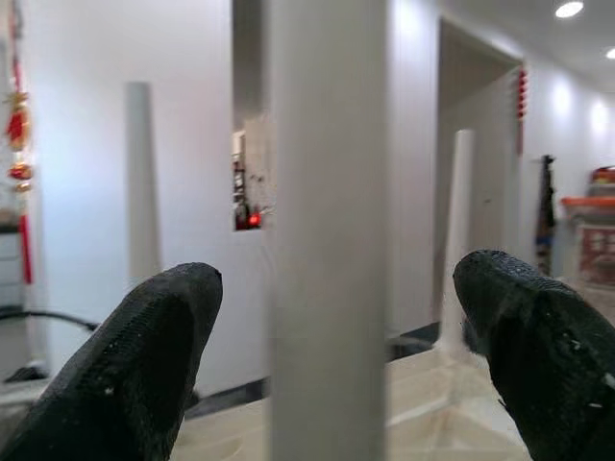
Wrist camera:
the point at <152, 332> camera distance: 6.7 centimetres
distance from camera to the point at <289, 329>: 9.2 centimetres
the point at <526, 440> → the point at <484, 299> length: 2.7 centimetres
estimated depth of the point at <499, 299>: 7.9 centimetres
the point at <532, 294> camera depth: 7.1 centimetres
